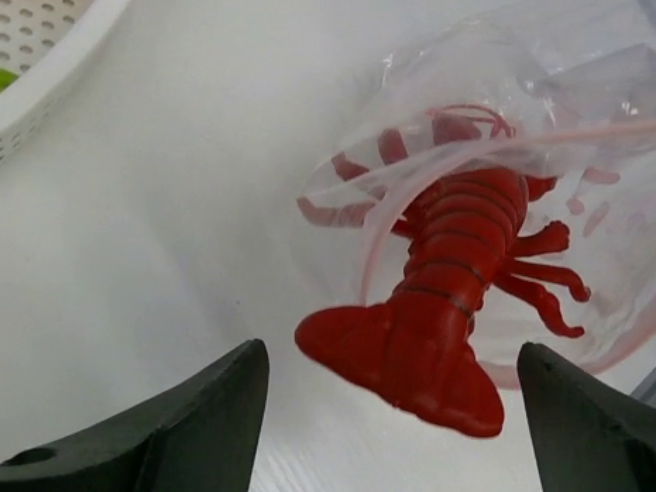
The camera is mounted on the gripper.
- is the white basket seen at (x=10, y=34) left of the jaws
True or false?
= true
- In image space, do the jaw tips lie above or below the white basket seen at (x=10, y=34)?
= below
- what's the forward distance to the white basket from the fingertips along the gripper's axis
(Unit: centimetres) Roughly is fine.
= 22
